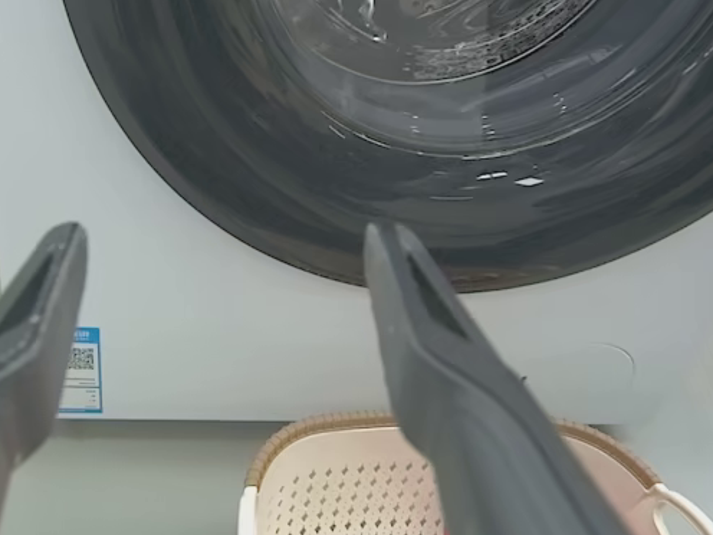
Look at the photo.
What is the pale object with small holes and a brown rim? a laundry basket
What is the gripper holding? nothing
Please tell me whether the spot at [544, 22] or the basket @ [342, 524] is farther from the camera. the basket @ [342, 524]
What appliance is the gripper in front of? a white front-loading washing machine
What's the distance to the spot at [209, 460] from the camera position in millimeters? 595 millimetres
